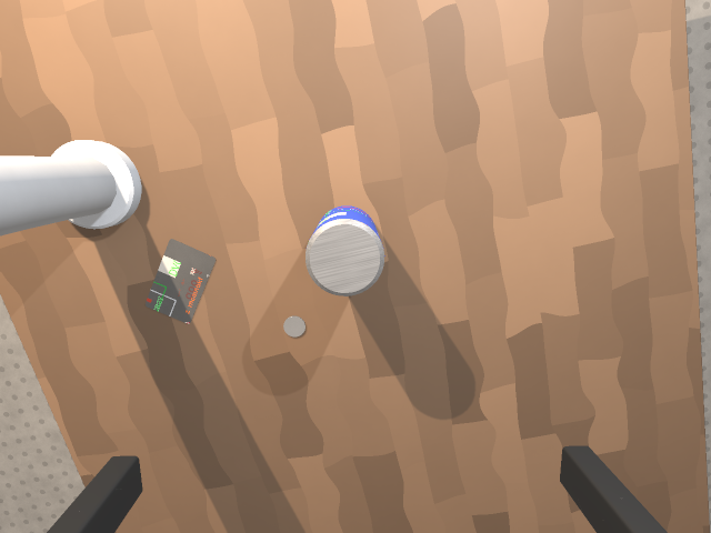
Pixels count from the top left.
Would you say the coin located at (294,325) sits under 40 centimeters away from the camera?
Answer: No.
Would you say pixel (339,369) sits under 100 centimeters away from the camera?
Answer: Yes.
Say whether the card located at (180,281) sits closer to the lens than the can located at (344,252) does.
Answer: No.
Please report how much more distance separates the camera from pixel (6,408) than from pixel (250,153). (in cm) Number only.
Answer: 90.9
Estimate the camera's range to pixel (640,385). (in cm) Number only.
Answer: 51.8
